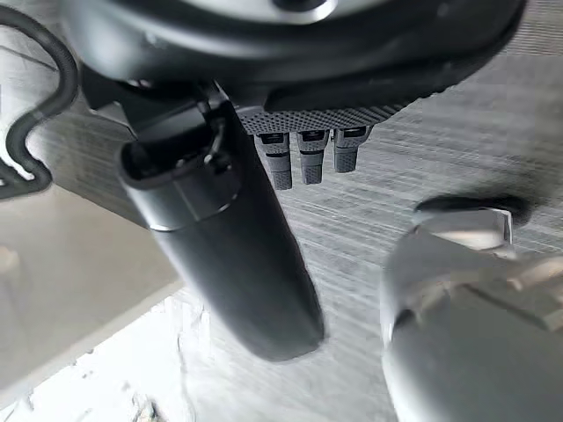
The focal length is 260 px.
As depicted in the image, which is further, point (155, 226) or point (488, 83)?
point (488, 83)

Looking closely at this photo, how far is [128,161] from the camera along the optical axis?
63 mm

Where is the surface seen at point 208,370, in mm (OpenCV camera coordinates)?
(-317, 661, 1164)

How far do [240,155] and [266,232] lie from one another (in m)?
0.021

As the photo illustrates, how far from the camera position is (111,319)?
0.663 m

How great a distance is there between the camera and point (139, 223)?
107.8 cm

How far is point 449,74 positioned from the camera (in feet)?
0.201

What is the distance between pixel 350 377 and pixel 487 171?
0.654 m

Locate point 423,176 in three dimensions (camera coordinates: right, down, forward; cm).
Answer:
(28.1, -8.5, 52.3)

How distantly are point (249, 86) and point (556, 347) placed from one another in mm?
209

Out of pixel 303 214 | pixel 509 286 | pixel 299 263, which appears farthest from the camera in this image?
pixel 303 214

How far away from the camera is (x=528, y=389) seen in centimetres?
13.5

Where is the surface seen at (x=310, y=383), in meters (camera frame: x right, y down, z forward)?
(0.100, 0.539, 0.873)

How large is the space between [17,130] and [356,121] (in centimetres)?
78.9

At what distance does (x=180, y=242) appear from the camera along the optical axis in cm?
6.7

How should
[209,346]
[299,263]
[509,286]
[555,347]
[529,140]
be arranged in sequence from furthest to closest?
[209,346] > [529,140] > [509,286] > [555,347] > [299,263]

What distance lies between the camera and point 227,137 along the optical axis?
0.061 m

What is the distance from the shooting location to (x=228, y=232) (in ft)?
0.217

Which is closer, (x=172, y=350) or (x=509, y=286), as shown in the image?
(x=509, y=286)

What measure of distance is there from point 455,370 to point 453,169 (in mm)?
438

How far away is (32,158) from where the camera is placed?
0.622 metres

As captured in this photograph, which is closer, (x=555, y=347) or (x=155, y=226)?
(x=155, y=226)

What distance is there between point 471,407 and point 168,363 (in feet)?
4.937
